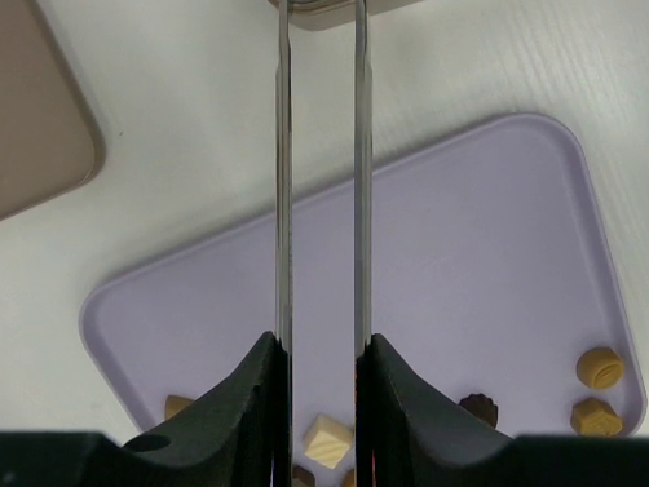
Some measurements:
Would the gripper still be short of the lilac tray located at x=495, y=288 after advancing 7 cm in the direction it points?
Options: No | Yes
Yes
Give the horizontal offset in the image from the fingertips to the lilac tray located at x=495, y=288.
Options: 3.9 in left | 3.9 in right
3.9 in right
